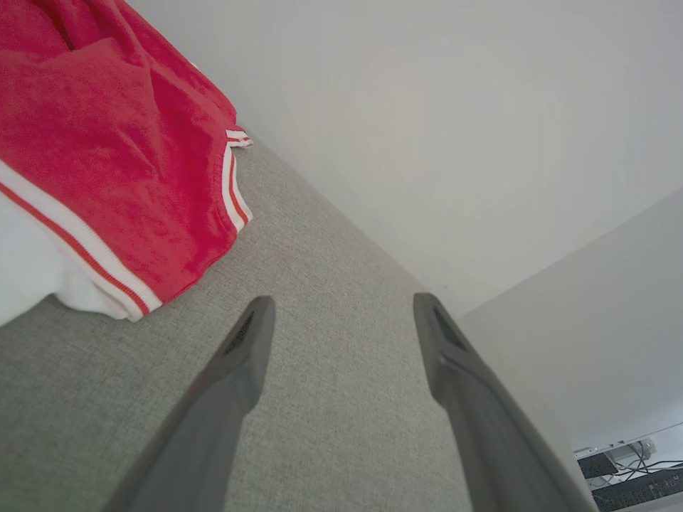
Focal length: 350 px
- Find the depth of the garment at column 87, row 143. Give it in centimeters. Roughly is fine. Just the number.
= 18
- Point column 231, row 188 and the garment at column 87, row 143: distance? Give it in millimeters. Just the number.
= 87
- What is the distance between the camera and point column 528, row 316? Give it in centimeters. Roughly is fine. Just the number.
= 87
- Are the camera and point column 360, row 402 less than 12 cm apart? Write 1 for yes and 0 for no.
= 0
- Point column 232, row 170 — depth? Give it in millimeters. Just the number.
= 257
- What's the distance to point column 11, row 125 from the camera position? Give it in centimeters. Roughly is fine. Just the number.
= 16
